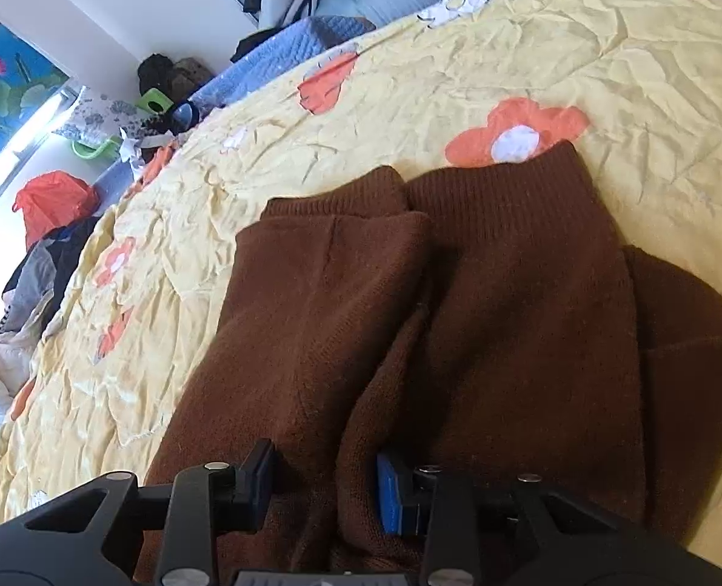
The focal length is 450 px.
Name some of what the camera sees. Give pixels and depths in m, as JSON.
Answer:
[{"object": "brown knitted garment", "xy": [508, 302], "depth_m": 0.163}, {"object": "yellow flowered bed sheet", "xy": [630, 60], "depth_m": 0.239}]

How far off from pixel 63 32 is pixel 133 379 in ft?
10.058

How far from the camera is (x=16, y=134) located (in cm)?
188.5

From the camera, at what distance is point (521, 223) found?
0.628 feet

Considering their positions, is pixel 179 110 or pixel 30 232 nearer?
pixel 179 110

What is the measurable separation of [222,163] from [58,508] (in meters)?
0.539

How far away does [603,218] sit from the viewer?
0.178m

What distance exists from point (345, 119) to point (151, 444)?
0.340 metres

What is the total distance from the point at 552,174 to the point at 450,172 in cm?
5.8

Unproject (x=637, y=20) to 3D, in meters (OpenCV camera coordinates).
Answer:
(0.220, -0.221, 0.258)

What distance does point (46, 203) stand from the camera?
4.380 ft

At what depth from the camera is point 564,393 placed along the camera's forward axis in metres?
0.130

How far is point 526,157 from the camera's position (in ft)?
0.804

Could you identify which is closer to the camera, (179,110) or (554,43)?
(554,43)

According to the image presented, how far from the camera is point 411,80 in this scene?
1.284 feet

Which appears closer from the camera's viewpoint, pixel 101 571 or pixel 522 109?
pixel 101 571

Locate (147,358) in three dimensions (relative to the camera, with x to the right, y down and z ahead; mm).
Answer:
(-194, 57, 379)

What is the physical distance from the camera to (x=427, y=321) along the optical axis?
16.9 cm
